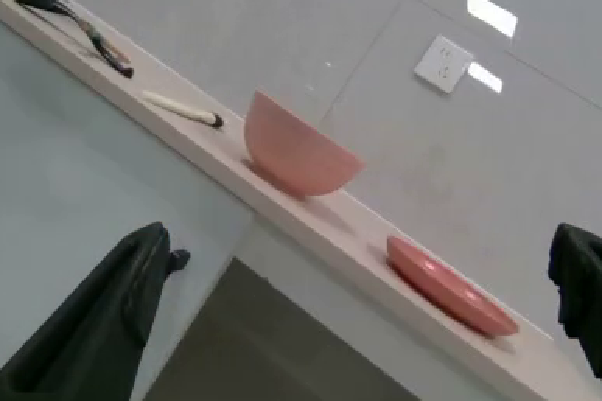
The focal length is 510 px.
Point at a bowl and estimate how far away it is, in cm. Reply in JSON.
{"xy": [304, 163], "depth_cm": 51.1}
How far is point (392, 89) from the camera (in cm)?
102.2
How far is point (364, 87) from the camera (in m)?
1.037
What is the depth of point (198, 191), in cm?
49.2
